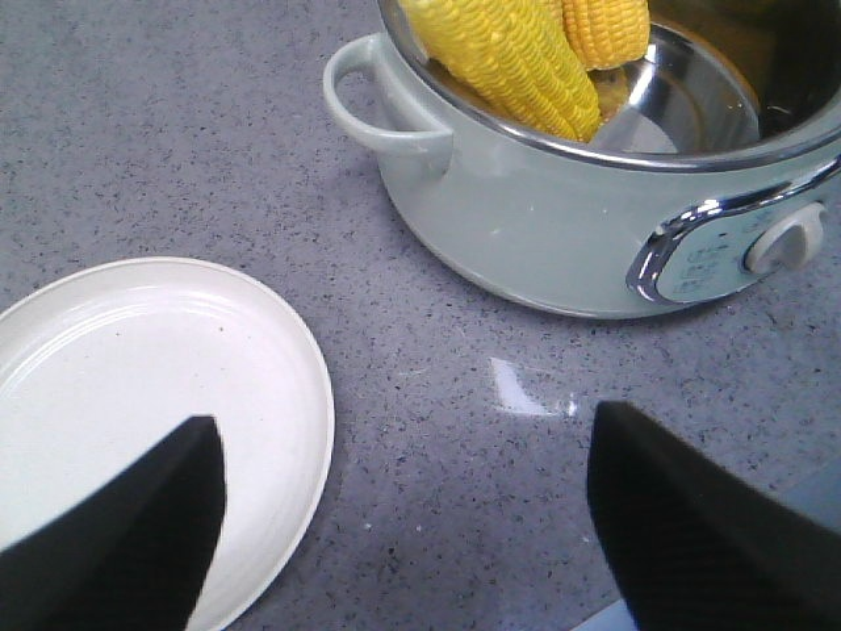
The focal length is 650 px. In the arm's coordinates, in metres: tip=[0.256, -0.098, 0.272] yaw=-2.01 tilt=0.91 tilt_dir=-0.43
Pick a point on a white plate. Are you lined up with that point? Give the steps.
White plate: pixel (124, 349)
Going straight down, the gripper lands at: (399, 584)
Offset right in the picture ≈ -0.143 m
Offset up in the picture ≈ 0.111 m
Picture right, in the arm's axes = (cos(yaw), sin(yaw)) = (cos(-2.01), sin(-2.01)) = (-0.425, -0.905)
Picture up, in the arm's axes = (-sin(yaw), cos(yaw)) = (0.905, -0.425)
Move = offset right * picture right + offset up * picture up = -0.143 * (-0.425, -0.905) + 0.111 * (0.905, -0.425) = (0.161, 0.082) m
Goal = tip + move = (0.256, -0.098) + (0.161, 0.082) = (0.417, -0.016) m
Distance to move = sqrt(0.161^2 + 0.082^2) = 0.181 m
Lined up (within 0.02 m)? 0.181 >= 0.02, so no
